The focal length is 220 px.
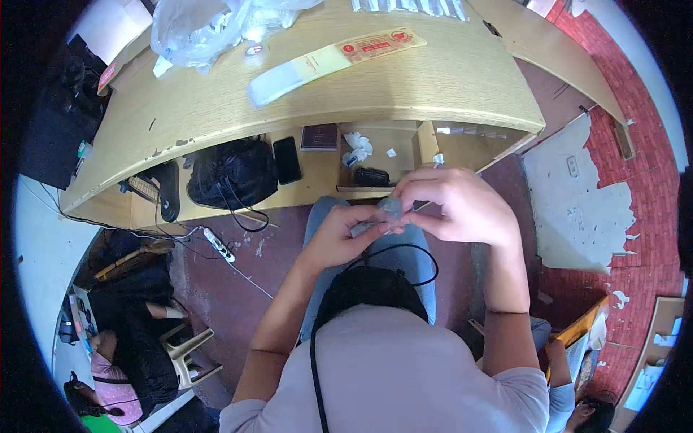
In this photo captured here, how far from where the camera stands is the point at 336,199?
0.667 m

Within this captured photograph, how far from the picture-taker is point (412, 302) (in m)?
0.425

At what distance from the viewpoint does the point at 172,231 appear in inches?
43.28

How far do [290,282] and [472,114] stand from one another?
1.156ft

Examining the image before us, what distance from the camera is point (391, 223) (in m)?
0.301

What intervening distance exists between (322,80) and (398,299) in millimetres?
405

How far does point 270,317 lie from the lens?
306 millimetres

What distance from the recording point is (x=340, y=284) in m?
0.426

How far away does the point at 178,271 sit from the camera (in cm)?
115.7

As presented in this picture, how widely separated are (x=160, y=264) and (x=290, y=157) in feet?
4.455

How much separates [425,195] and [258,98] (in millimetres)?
238

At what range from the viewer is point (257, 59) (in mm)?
248

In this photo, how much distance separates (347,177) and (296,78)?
0.475 m

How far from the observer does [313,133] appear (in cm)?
73.8

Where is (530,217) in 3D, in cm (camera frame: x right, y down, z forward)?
(133.4, -3.1, 131.6)

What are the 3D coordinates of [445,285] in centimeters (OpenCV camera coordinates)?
(51.2, 36.6, 116.3)

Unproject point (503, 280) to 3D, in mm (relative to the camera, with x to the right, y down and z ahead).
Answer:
(201, 80, 246)
